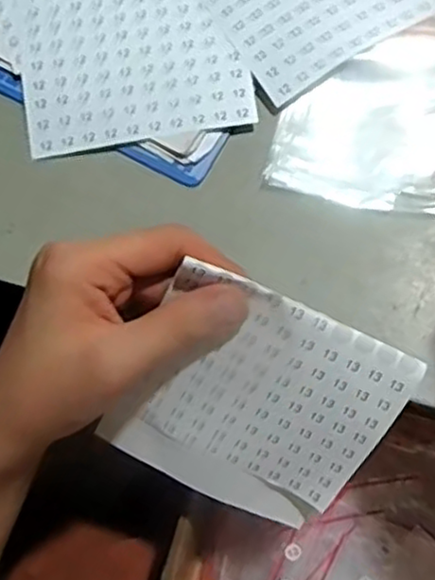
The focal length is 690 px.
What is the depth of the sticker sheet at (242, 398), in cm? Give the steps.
Edges: (163, 296), (399, 415)
Physical size ≈ 13.1 cm
Size in the image = √((399 - 163)² + (415 - 296)²) = 264 px
Depth = focal length · physical size / size in the image = 690 · 13.1 / 264 = 34.2 cm
